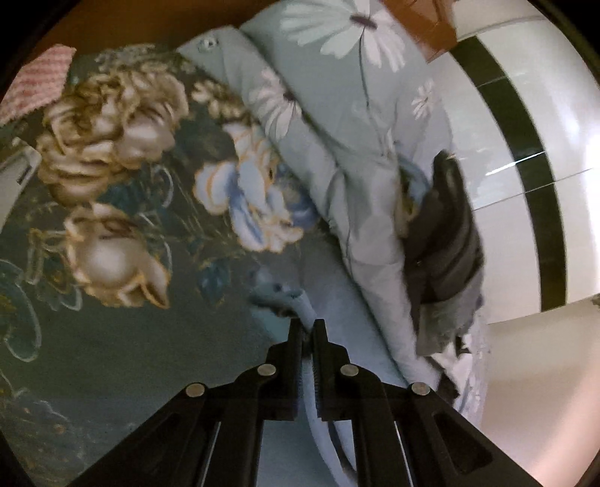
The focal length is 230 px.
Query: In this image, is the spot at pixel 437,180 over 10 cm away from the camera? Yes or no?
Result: Yes.
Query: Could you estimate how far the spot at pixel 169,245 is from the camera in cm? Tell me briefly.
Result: 20.3 cm from the camera.
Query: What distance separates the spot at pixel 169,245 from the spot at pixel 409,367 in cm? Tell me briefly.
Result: 45.1 cm
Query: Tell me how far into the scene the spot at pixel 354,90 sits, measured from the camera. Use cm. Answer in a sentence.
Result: It's about 24.9 cm away.
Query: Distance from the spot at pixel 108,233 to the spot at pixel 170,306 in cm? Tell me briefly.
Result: Roughly 9.4 cm in a straight line.
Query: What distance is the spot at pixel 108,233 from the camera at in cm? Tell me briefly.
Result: 16.0 cm.
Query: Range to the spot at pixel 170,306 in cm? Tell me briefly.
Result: Roughly 19.1 cm.
